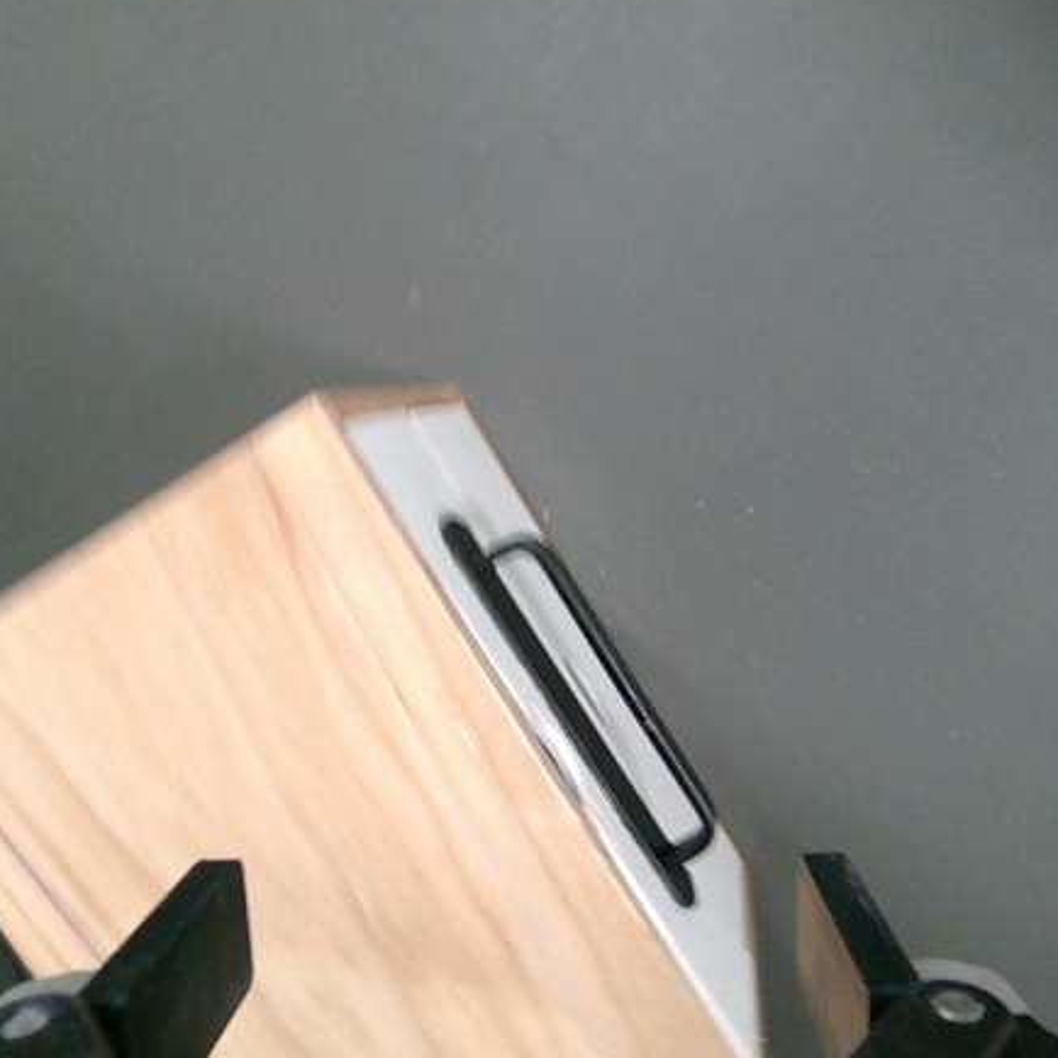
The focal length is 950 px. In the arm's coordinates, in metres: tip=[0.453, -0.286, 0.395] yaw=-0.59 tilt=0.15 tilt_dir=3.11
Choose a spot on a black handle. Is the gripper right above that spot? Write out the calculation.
Black handle: at (671, 854)
Going straight down, the gripper lands at: (653, 551)
Offset right in the picture ≈ 0.016 m
Offset up in the picture ≈ -0.112 m
Picture right, in the arm's axes = (cos(yaw), sin(yaw)) = (cos(-0.59), sin(-0.59)) = (0.831, -0.556)
Picture up, in the arm's axes = (-sin(yaw), cos(yaw)) = (0.556, 0.831)
Move = offset right × picture right + offset up × picture up = 0.016 × (0.831, -0.556) + (-0.112) × (0.556, 0.831) = (-0.049, -0.102) m
New position = tip + move = (0.453, -0.286) + (-0.049, -0.102) = (0.404, -0.388) m
Length of the move = √((-0.049)² + (-0.102)²) = 0.113 m
Lined up (within 0.02 m)? 0.113 ≥ 0.02, so no
